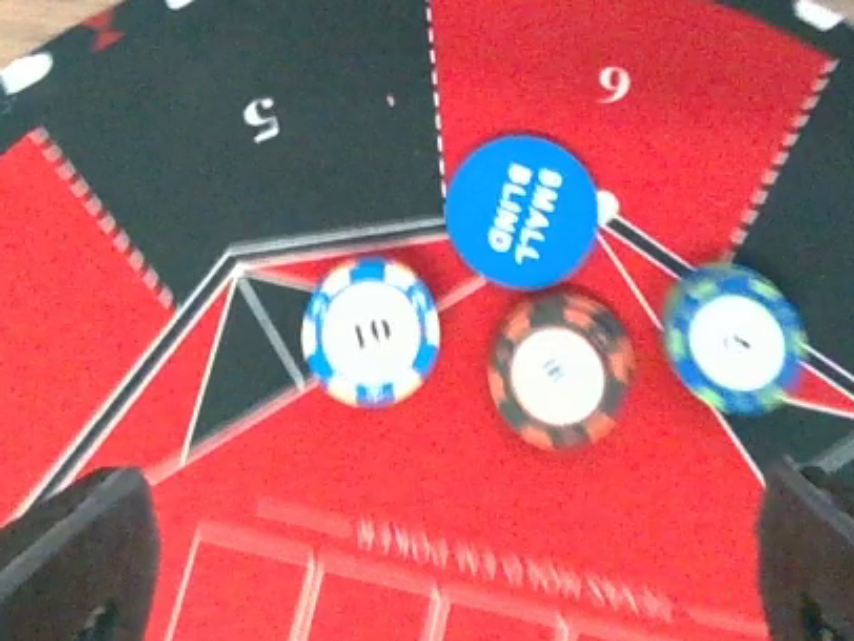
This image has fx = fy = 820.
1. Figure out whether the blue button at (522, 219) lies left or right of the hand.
Right, that's it.
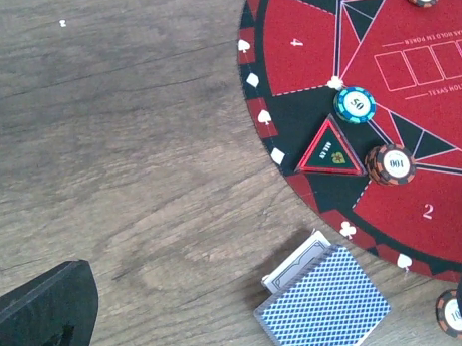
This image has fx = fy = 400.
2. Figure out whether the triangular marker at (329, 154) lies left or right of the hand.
Right, that's it.
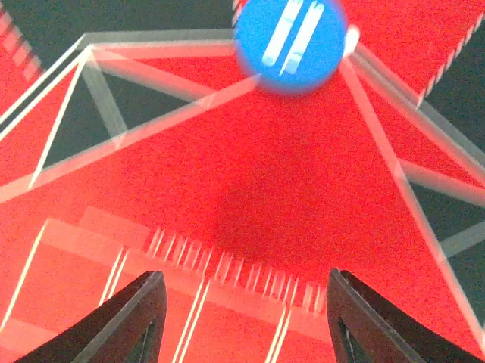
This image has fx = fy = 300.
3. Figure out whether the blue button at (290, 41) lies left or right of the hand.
Right, that's it.
